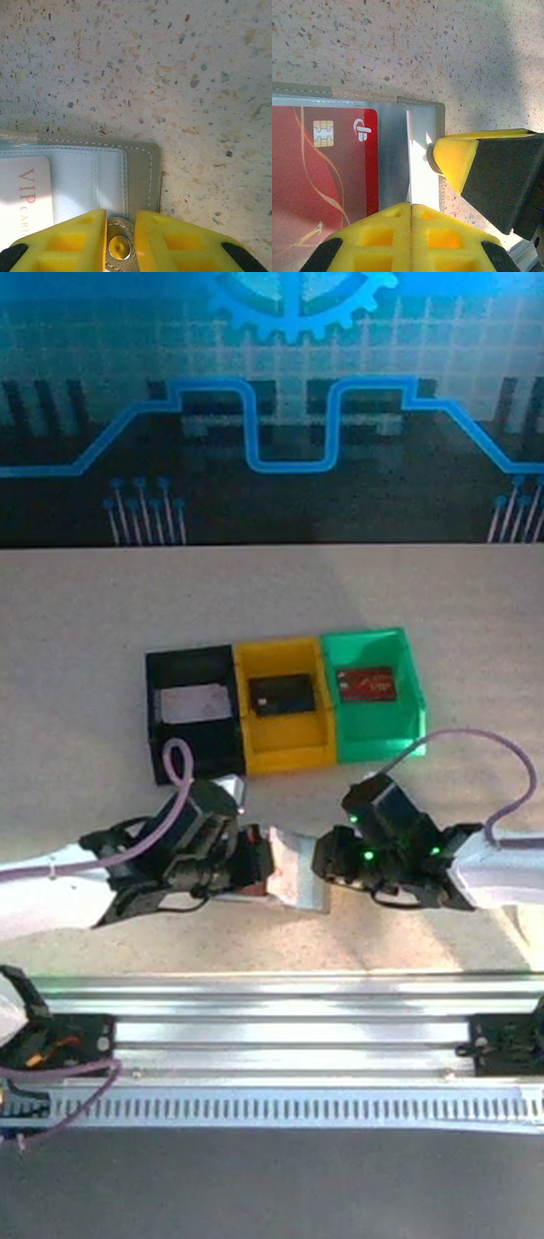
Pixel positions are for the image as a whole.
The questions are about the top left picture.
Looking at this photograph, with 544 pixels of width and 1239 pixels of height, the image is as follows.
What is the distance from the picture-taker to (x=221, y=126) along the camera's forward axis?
7.7cm

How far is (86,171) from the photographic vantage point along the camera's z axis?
9.7cm

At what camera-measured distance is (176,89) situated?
8.4cm

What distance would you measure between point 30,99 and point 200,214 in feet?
0.360

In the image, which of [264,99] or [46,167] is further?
[46,167]

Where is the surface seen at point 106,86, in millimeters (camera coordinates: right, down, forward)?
(-14, -22, 100)

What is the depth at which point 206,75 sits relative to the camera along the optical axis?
7.8cm

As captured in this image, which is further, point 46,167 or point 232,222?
point 46,167

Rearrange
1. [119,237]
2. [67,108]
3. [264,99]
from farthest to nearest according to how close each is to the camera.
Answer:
[67,108] > [119,237] > [264,99]

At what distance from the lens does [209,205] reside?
0.269 ft

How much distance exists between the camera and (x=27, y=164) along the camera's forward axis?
0.095 metres

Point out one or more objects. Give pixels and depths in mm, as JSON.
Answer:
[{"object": "flat grey stitched card holder", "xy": [139, 164], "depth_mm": 91}]

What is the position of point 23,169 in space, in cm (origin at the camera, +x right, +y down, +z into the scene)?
(-5.0, 1.5, 9.4)

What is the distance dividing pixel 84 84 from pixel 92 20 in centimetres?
2.9

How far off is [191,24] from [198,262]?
2.97 inches

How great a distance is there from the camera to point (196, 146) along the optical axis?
8.2cm

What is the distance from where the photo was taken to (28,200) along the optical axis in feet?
0.313
